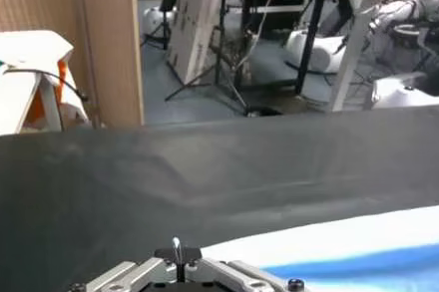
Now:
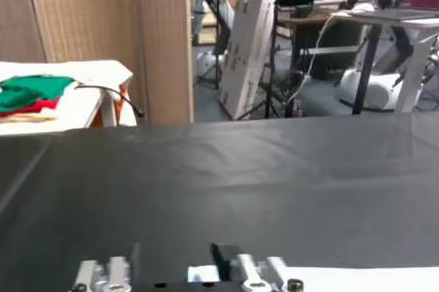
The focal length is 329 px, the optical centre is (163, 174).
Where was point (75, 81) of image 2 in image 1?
[4, 64]
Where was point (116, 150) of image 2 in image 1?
[55, 167]
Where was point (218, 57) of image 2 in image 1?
[165, 14]
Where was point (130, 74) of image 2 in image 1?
[70, 47]
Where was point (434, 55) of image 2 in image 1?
[372, 23]
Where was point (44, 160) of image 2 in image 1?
out of view
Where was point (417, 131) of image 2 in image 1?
[366, 134]
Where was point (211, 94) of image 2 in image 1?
[159, 54]
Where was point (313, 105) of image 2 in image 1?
[260, 66]
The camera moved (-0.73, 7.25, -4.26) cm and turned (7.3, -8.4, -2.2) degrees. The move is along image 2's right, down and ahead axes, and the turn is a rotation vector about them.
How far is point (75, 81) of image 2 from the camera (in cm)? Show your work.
Match in image 1: (4, 64)
Lens distortion: small
Corrected for the turn = (4, 64) rotated by (-7.3, 8.4, 2.2) degrees = (67, 109)
Shift in y = 109 - 81 = 28 px
Pixels from centre = 109 - 174 = -65 px
Depth = (focal length × move down - pixels from centre × move ahead) / shift = (329 × 7.25 - (-65) × (-4.26)) / 28 = (2385.25 - 276.9) / 28 = 2108.35 / 28 = 75.3 cm
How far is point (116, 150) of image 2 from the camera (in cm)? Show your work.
Match in image 1: (55, 167)
Lens distortion: small
Corrected for the turn = (55, 167) rotated by (-7.3, 8.4, 2.2) degrees = (106, 205)
Shift in y = 205 - 150 = 55 px
Pixels from centre = 205 - 174 = 31 px
Depth = (focal length × move down - pixels from centre × move ahead) / shift = (329 × 7.25 - 31 × (-4.26)) / 55 = (2385.25 - (-132.06)) / 55 = 2517.31 / 55 = 45.8 cm
